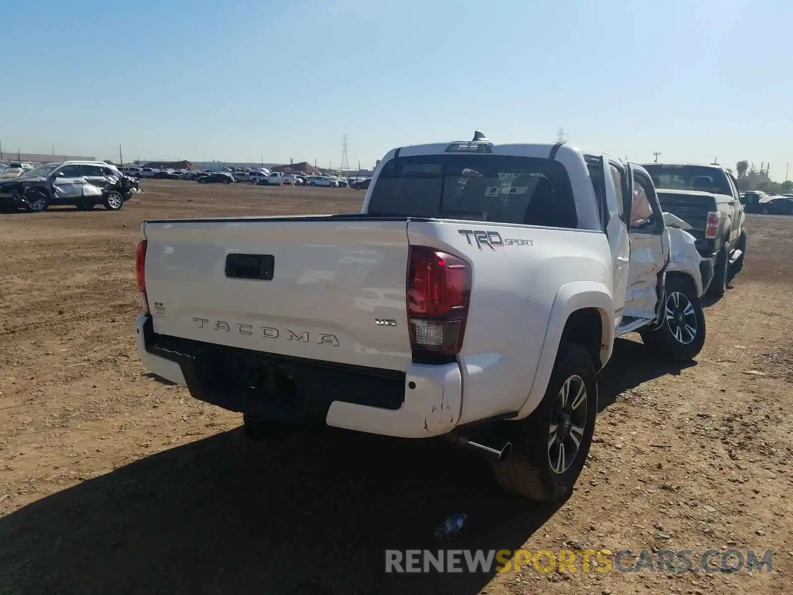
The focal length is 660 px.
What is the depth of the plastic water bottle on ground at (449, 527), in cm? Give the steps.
Edges: (439, 538), (464, 513)
Real span ≈ 19.1 cm
Span in pixels = √((464 - 439)² + (538 - 513)²) = 35 px
Depth = focal length · real span / span in pixels = 660 · 19.1 / 35 = 360.2 cm
